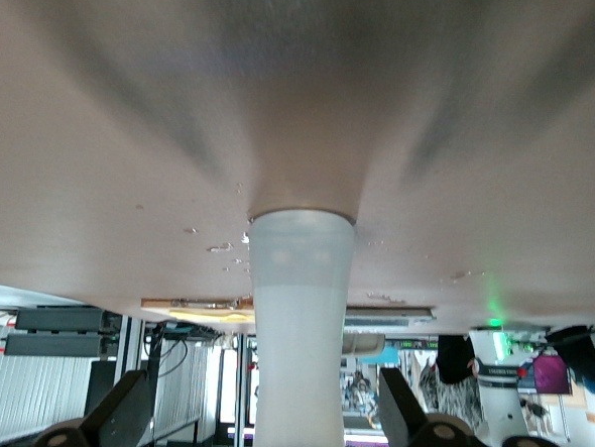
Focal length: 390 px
(1) For this image, determine the depth of the spot at pixel (x=134, y=124). Give it in inches.
Solution: 6.0 in
(2) What's the depth to the spot at pixel (x=156, y=57)? Give it in inches.
Solution: 4.6 in
(3) the spot at pixel (x=403, y=159) or the spot at pixel (x=234, y=264) nearer to camera
Solution: the spot at pixel (x=403, y=159)
(4) In this image, which is closer: the spot at pixel (x=591, y=203) or the spot at pixel (x=60, y=437)?
Solution: the spot at pixel (x=60, y=437)
